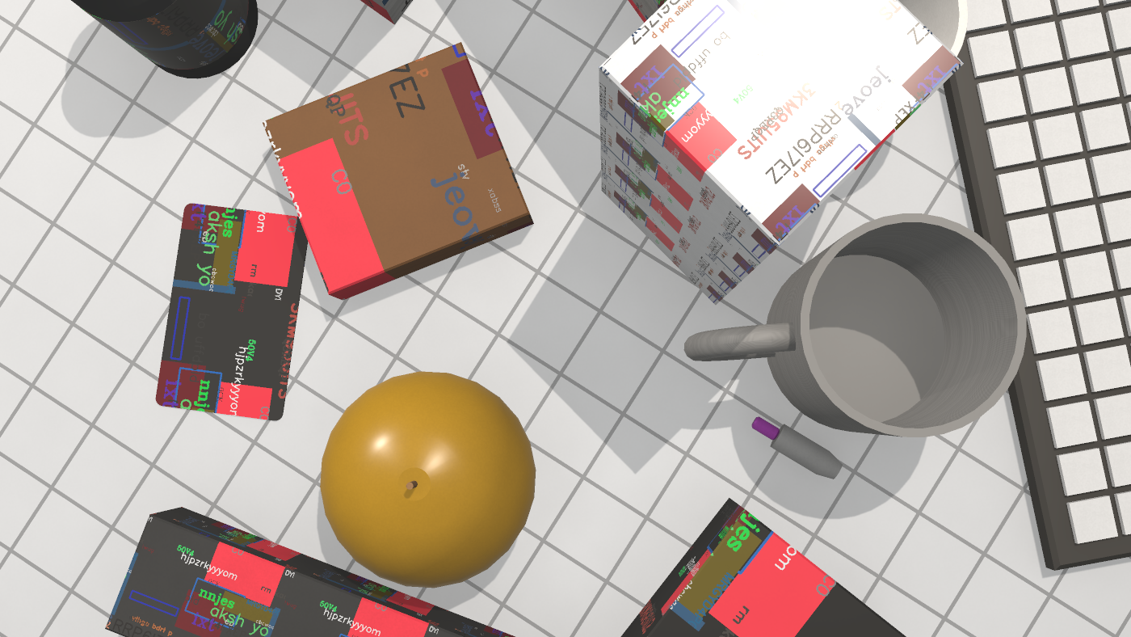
How far is the card located at [233, 312] from me, looking through this camera in meters? Answer in JSON. Answer: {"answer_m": 0.536}
Could you check which is nearer to the camera, the mug located at [889, 330] or the point at [603, 100]? Answer in JSON. Answer: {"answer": "point at [603, 100]"}
From where this photo was taken, how far away is the box located at [397, 173] in meters? Answer in JSON. Answer: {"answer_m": 0.509}
How far apart, point to point, are the point at [1049, 390] and the point at [312, 474] in meters? Answer in JSON. Answer: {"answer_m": 0.300}
Compared to the point at [707, 232], how much farther from the lens is the plug located at [799, 449] in meters? Answer in JSON. Answer: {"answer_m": 0.107}
In this picture, how far from the camera is the point at [872, 633] in meters? Answer in JSON. Answer: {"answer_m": 0.457}
